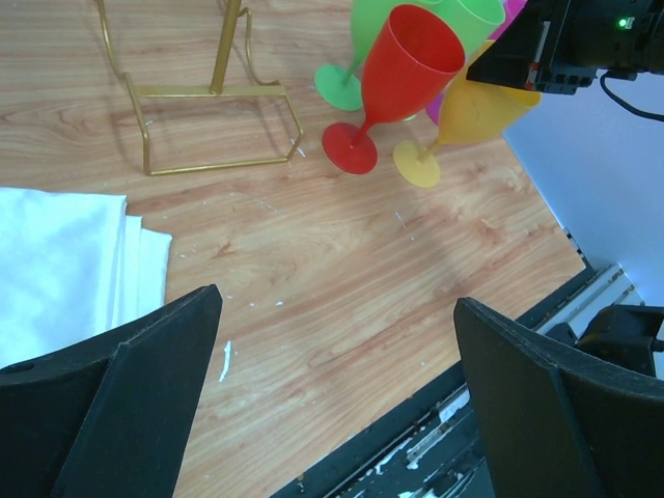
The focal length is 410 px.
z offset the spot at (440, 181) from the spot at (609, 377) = 47.1 centimetres
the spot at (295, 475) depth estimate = 32.6 centimetres
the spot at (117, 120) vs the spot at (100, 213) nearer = the spot at (100, 213)
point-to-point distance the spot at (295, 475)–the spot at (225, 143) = 32.1 centimetres
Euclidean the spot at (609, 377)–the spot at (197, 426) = 30.4 centimetres
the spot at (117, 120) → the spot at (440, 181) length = 38.6 centimetres
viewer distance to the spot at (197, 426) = 31.0 centimetres
